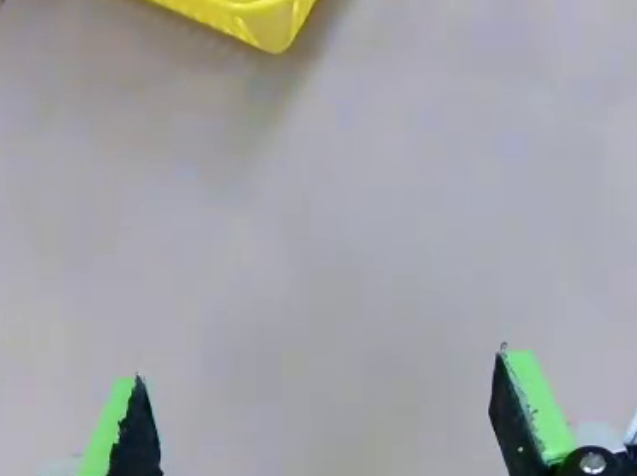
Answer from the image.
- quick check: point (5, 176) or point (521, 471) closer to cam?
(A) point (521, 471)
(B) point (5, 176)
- A
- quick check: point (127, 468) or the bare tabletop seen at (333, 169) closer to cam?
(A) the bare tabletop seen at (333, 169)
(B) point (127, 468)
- B
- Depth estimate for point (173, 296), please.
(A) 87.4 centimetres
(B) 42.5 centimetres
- B
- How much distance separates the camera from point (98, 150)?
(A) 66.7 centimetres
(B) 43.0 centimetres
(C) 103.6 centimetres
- B
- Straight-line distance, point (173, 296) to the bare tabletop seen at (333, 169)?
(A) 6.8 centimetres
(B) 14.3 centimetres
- B
